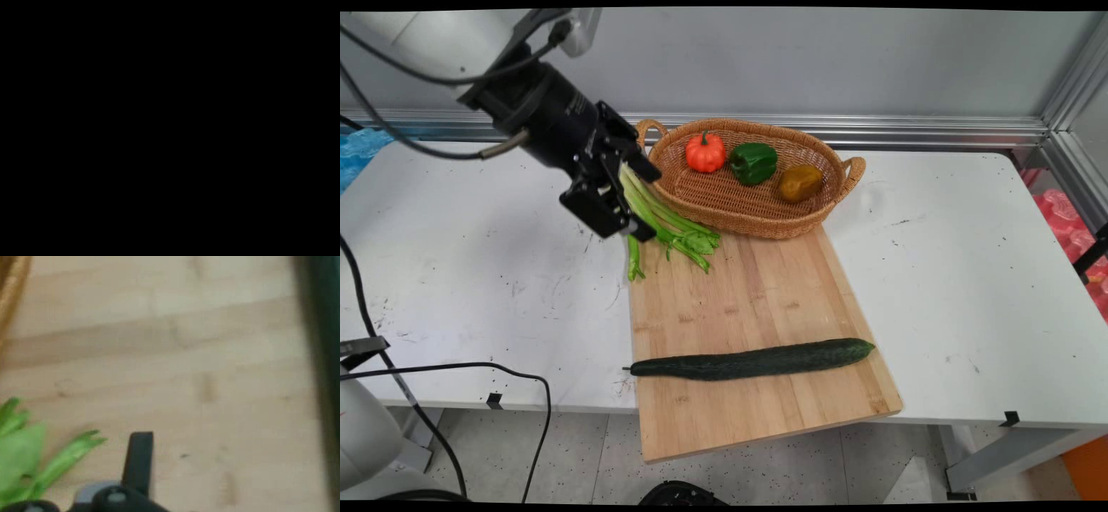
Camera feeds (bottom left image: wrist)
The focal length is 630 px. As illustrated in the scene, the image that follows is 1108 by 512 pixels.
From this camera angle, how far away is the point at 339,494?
430mm

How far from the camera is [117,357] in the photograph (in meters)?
0.46

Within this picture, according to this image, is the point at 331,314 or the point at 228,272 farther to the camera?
the point at 228,272

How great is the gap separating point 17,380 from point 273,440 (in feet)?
0.61

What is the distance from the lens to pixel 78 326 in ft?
1.53

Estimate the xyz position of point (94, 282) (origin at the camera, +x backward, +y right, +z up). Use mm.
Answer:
(-477, -58, 77)

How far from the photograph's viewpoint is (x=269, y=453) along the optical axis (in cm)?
43.8

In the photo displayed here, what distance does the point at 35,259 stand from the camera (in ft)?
1.58

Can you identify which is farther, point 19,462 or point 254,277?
point 254,277

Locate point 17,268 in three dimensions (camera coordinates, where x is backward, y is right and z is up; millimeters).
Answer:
(-395, -96, 73)

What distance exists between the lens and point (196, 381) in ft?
1.49

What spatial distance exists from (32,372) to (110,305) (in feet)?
0.24

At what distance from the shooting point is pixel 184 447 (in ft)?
1.45

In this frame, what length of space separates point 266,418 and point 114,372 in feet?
0.37

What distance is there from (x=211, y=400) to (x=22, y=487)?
0.462 ft

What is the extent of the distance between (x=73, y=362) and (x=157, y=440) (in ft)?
0.28

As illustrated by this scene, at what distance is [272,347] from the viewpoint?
0.46m

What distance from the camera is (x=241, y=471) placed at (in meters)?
0.44

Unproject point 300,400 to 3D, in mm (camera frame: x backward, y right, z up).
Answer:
(-448, 93, -12)

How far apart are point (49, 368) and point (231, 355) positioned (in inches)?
5.19
